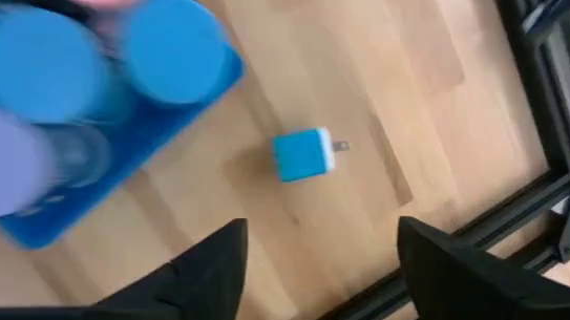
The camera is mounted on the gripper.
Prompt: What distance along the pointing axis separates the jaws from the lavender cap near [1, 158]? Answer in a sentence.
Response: The approach depth from the fingertips to the lavender cap near [1, 158] is about 37 millimetres.

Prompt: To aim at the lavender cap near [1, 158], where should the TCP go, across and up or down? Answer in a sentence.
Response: To line the gripper up with the lavender cap near [1, 158], it should move 132 millimetres to the left and 14 millimetres up.

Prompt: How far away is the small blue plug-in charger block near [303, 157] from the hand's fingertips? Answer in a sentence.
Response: Measured at the fingertips, my distance to the small blue plug-in charger block near [303, 157] is 141 millimetres.

